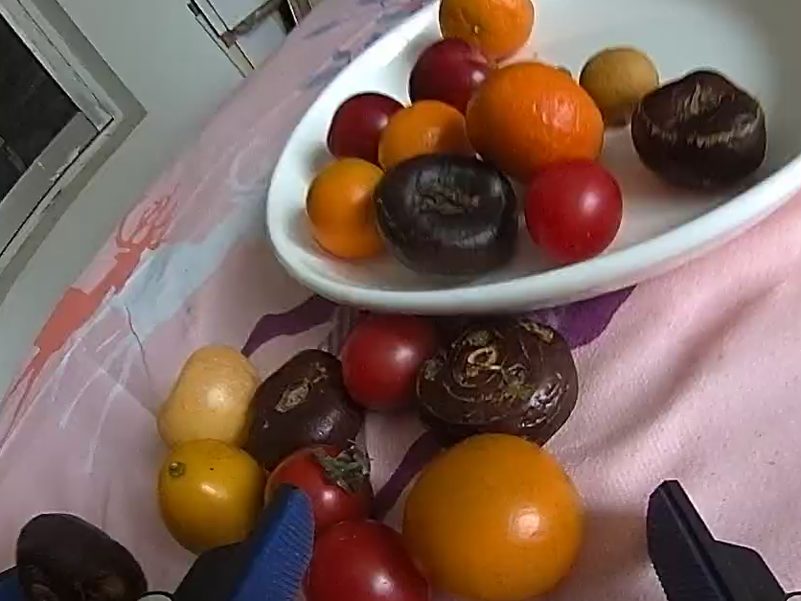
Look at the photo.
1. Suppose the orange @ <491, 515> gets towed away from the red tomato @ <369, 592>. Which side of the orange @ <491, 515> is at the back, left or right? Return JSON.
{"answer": "left"}
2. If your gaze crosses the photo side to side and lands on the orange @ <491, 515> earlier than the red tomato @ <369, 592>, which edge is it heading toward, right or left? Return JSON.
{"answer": "left"}
